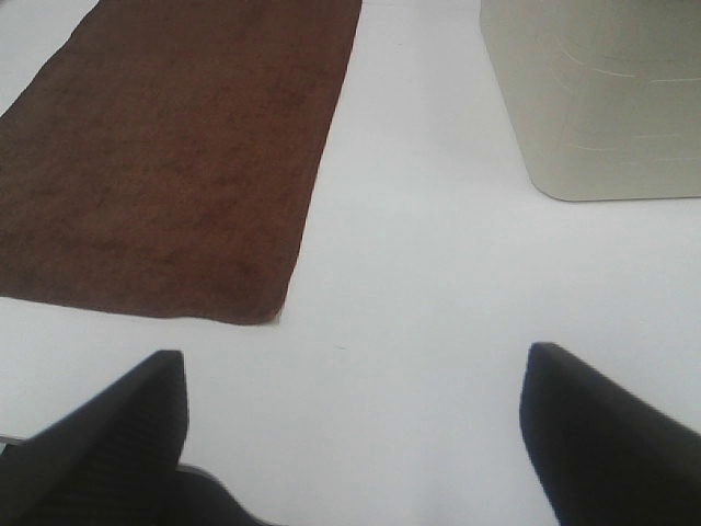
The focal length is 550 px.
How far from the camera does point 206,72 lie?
600 millimetres

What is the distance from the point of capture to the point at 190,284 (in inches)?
16.71

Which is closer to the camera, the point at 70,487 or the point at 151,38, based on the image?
the point at 70,487

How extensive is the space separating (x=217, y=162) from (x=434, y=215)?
8.14 inches

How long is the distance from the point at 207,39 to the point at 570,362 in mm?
628

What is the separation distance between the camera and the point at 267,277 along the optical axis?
42.6 centimetres

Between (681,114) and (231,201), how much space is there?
0.349 m

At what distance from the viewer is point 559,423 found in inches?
4.05

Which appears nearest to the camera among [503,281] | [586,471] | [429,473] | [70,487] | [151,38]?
[70,487]

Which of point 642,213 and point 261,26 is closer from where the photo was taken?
point 642,213

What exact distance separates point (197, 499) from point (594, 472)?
0.292m

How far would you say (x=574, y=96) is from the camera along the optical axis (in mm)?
386

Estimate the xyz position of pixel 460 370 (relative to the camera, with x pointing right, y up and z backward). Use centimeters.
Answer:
(7.4, -8.6, -37.2)

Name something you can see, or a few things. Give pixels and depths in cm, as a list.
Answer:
- bin [590, 98]: 37.6 cm

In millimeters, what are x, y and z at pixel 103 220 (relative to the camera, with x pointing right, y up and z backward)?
(-210, 20, -469)

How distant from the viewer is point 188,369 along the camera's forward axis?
37.9 centimetres

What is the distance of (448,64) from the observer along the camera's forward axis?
0.599 m

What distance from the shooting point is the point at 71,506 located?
7.3cm
